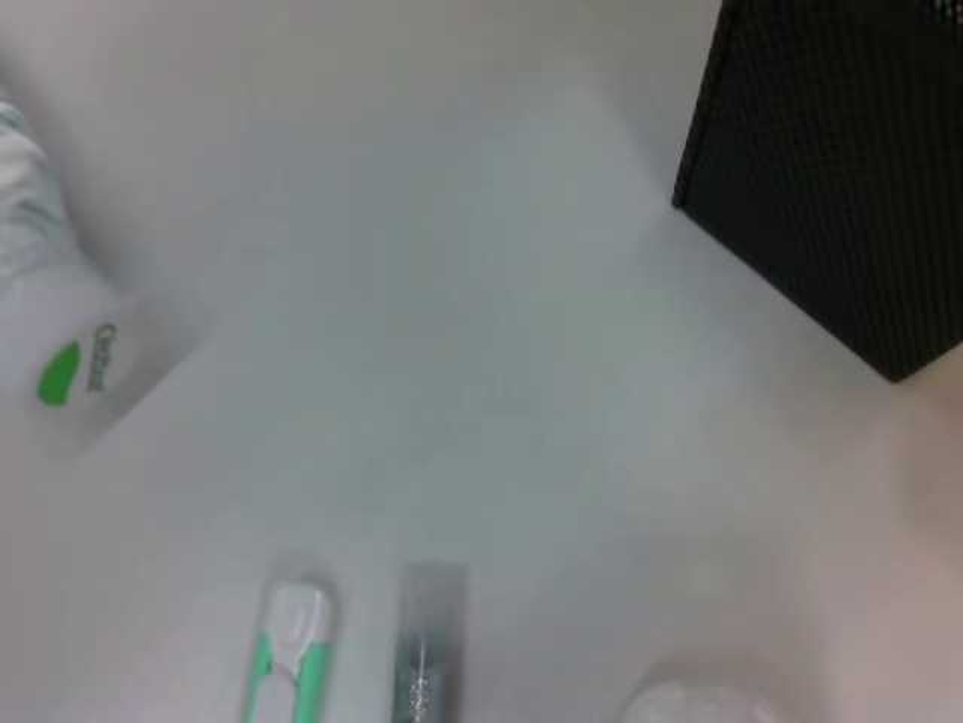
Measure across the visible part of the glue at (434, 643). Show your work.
Physical size ≈ 1.6 cm
Edges: (396, 641), (464, 645)
Size in the image = √((464 − 396)² + (645 − 641)²) = 68 px
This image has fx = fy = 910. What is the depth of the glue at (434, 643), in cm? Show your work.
Distance from the camera = focal length × physical size / size in the image = 910 × 1.6 / 68 = 21.4 cm
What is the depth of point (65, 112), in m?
0.258
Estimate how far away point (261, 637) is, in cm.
21.4
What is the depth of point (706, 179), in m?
0.211
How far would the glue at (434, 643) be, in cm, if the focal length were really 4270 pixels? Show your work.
Distance from the camera = focal length × physical size / size in the image = 4270 × 1.6 / 68 = 100.5 cm
